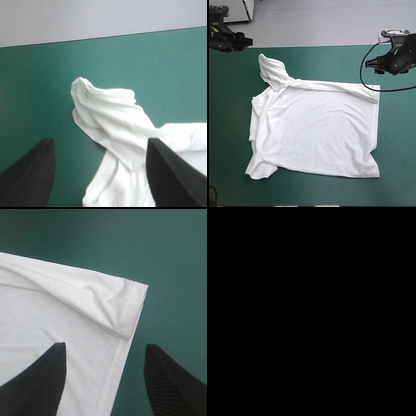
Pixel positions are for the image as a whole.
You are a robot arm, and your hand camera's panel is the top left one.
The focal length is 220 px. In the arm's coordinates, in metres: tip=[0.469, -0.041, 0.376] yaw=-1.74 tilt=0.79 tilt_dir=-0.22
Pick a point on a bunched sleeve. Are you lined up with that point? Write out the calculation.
Bunched sleeve: pixel (106, 117)
Spot straight below the gripper: (95, 183)
Gap right in the image ≈ 0.023 m
Gap up in the image ≈ 0.115 m
Image right, in the arm's axes = (cos(yaw), sin(yaw)) = (cos(-1.74), sin(-1.74)) = (-0.168, -0.986)
Image up, in the arm's axes = (-sin(yaw), cos(yaw)) = (0.986, -0.168)
Move = gap right × image right + gap up × image up = 0.023 × (-0.168, -0.986) + 0.115 × (0.986, -0.168) = (0.110, -0.042) m
Target = tip + move = (0.469, -0.041) + (0.110, -0.042) = (0.579, -0.083) m
Distance to move = √(0.110² + (-0.042)²) = 0.118 m
Lined up (within 0.02 m)? 0.118 ≥ 0.02, so no
